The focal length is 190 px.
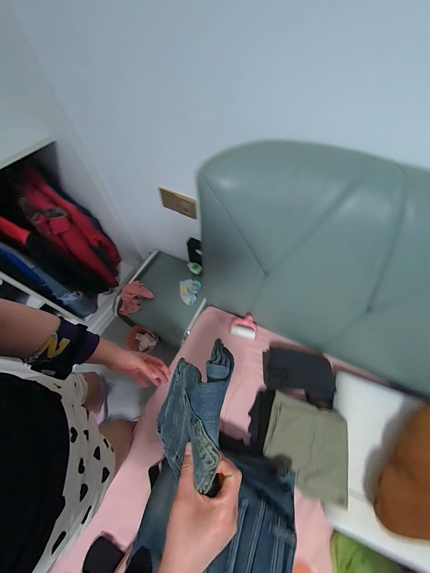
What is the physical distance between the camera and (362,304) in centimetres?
50.2

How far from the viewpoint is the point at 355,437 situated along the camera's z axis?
571mm

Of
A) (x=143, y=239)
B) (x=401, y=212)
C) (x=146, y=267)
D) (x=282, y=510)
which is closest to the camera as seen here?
(x=401, y=212)

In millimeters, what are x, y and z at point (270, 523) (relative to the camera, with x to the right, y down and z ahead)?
(122, 517, 419)

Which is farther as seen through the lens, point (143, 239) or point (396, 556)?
point (143, 239)

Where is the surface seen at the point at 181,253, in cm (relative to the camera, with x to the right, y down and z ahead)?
(-23.7, -23.9, 141.2)

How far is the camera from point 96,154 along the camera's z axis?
755 mm

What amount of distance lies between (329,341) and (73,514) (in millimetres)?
742

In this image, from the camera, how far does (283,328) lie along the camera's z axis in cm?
71.6

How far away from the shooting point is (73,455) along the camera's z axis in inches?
15.00

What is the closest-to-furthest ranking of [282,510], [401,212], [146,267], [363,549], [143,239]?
1. [401,212]
2. [282,510]
3. [363,549]
4. [146,267]
5. [143,239]

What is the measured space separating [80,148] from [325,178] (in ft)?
2.831

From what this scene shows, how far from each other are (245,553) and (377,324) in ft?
1.976

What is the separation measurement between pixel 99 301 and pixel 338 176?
1448 millimetres

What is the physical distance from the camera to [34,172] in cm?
87.3

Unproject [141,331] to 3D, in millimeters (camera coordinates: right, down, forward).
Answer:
(-444, 272, 1185)

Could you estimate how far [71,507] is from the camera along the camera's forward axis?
362mm

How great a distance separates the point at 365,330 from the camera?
1.786ft

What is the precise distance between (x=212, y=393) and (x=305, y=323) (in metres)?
0.482

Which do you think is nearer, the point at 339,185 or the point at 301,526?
the point at 339,185

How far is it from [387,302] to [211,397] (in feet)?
1.592

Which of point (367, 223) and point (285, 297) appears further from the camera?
point (285, 297)

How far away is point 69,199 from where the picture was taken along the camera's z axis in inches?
41.30
